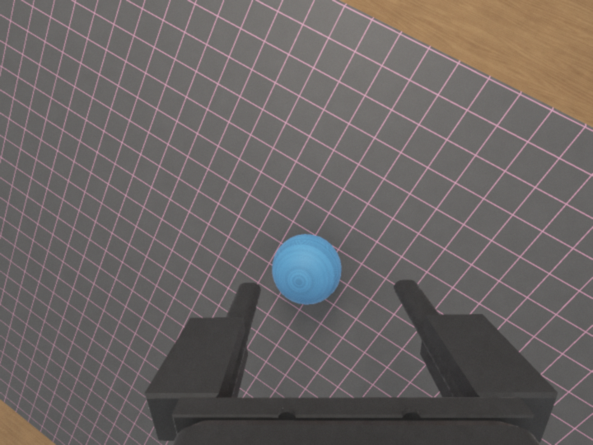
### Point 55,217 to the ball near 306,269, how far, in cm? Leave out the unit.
31.1

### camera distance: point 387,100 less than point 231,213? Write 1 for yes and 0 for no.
1

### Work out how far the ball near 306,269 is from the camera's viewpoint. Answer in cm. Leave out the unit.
19.5

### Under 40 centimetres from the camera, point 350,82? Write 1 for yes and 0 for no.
1

